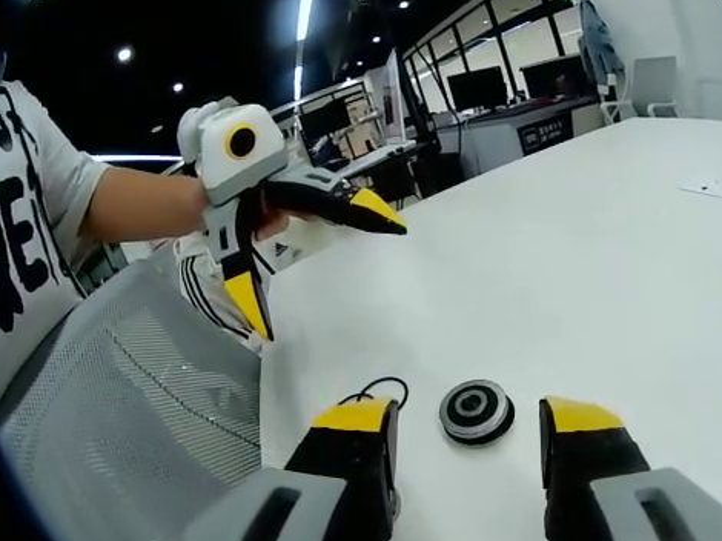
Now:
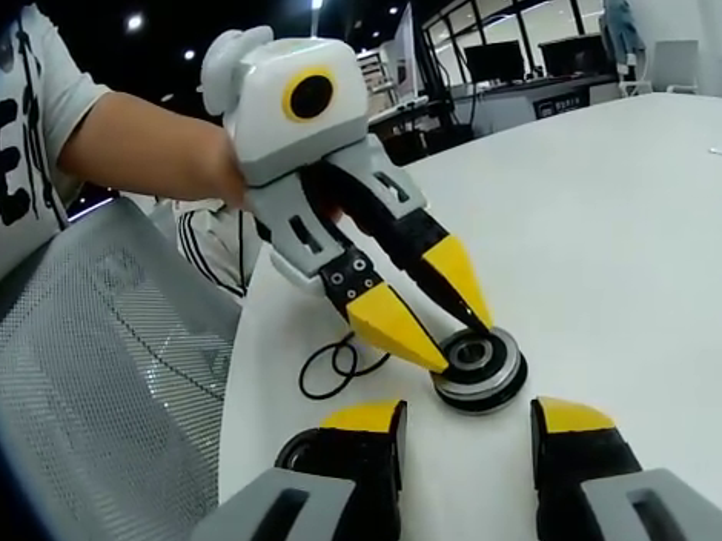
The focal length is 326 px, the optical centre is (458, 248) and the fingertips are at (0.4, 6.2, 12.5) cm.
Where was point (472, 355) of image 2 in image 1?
[471, 404]
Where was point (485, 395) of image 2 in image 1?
[484, 433]
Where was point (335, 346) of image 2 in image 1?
[356, 395]
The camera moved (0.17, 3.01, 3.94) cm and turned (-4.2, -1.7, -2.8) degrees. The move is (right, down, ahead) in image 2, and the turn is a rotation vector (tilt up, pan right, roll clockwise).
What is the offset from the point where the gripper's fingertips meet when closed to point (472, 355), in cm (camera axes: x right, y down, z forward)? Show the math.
Same point in image 1: (471, 404)
Lens distortion: too large to triangulate
Estimated depth ≈ 14.1 cm
Right of the camera ≈ 0.6 cm
Down from the camera ≈ 4.8 cm
From the fingertips = (right, down, depth) − fingertips = (0.6, 4.8, 14.1) − (0.4, 6.2, 12.5) = (0.2, -1.4, 1.6) cm
Would closing now pinch that exact spot? no
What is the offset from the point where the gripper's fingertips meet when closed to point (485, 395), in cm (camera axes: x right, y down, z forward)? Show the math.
Same point in image 1: (484, 433)
Lens distortion: too large to triangulate
Estimated depth ≈ 12.7 cm
Right of the camera ≈ 1.2 cm
Down from the camera ≈ 6.2 cm
From the fingertips = (right, down, depth) − fingertips = (1.2, 6.2, 12.7) − (0.4, 6.2, 12.5) = (0.8, 0.0, 0.2) cm
Would closing now pinch that exact spot? yes
